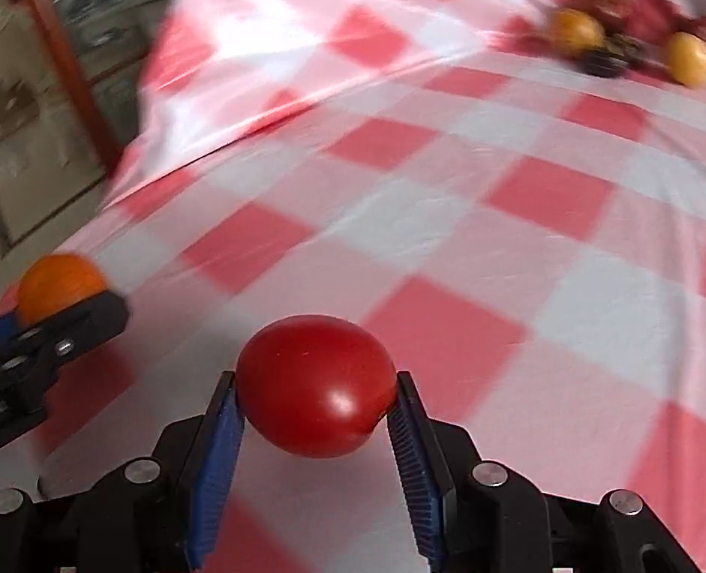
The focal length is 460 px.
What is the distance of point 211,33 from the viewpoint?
284 mm

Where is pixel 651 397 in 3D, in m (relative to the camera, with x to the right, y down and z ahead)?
(0.102, 0.038, 0.130)

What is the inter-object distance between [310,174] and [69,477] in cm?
20.4

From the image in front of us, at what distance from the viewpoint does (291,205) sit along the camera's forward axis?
0.245 meters

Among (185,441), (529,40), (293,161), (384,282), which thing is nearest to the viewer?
(185,441)

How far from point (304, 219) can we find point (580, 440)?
0.544 feet

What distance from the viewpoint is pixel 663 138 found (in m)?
0.233

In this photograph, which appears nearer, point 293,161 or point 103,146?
point 293,161

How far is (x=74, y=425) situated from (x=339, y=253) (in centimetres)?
14.2

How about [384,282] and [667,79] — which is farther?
[667,79]

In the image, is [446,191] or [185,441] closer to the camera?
[185,441]

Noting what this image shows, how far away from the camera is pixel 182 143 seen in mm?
286

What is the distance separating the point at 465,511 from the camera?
0.073 metres

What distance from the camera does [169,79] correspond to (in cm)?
28.0

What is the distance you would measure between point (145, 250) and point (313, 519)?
180 millimetres

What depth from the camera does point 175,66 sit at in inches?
11.04

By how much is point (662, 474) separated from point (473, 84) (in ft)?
0.979

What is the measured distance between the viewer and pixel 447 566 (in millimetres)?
66

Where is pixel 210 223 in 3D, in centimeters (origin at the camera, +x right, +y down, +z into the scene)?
(-8.0, -3.5, 24.8)

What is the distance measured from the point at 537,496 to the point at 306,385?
0.054 metres

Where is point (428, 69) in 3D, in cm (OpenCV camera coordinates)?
(6.6, -18.1, 35.4)

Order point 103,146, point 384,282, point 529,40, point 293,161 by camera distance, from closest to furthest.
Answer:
point 384,282, point 293,161, point 529,40, point 103,146

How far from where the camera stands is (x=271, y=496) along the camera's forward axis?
5.34 inches
